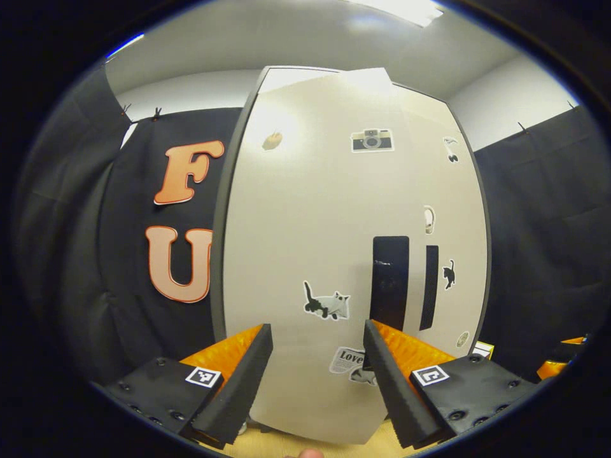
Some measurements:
From the viewpoint of this photo, pixel (171, 345) is 27.7 inches away.
By my estimate, pixel (150, 278) is 28.4 inches from the camera.
Pixel (161, 184) and pixel (432, 358) sit about 43.2 inches from each other.
Subtracting the depth of pixel (437, 233) from that of pixel (143, 190) gives 18.3 inches.
Measured from the camera, pixel (182, 308) is 29.0 inches away.
